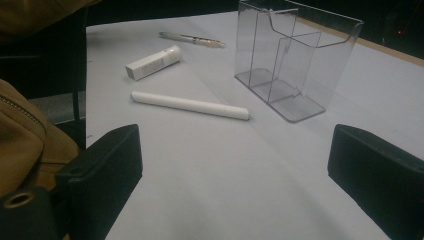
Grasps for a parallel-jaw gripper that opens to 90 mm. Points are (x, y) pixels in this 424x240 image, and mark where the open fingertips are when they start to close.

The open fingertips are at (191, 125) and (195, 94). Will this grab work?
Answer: Yes

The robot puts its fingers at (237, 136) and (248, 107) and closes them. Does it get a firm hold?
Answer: No

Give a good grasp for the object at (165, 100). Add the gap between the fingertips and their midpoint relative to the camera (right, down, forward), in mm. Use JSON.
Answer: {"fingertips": [[176, 119], [197, 97]], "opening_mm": 49, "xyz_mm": [-28, -14, 257]}

